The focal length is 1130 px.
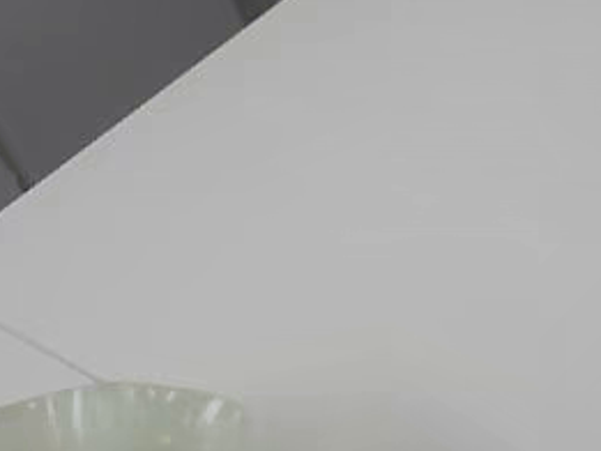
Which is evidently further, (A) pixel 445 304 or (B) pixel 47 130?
(B) pixel 47 130

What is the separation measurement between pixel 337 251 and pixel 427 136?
9.4 centimetres

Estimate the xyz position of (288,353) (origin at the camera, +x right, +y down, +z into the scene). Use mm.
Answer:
(-5, 56, 490)

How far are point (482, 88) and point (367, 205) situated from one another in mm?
104

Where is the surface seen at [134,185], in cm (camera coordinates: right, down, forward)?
(-9.7, -2.3, 68.1)

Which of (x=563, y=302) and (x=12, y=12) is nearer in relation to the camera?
(x=563, y=302)

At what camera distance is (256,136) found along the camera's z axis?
67.2 cm

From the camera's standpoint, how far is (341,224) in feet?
1.825

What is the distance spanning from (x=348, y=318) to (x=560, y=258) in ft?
0.313

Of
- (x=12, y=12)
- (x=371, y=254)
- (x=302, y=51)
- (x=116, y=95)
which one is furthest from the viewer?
(x=116, y=95)

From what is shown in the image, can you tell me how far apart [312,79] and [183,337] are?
234 mm

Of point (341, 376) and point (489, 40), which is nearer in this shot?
point (341, 376)

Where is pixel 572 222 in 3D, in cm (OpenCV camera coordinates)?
(11.8, -0.2, 48.6)

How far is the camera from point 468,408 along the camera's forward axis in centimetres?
41.8

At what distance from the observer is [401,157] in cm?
58.7

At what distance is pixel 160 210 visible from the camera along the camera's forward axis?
645mm

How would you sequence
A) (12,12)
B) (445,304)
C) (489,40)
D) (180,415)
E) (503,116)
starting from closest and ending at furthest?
(180,415), (445,304), (503,116), (489,40), (12,12)

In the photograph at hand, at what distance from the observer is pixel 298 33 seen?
0.772 meters

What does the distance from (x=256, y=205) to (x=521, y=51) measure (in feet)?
0.562

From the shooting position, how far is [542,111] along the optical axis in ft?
1.868

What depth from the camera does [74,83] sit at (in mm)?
1220

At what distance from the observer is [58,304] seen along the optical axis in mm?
602

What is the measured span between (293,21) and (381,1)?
0.067 metres
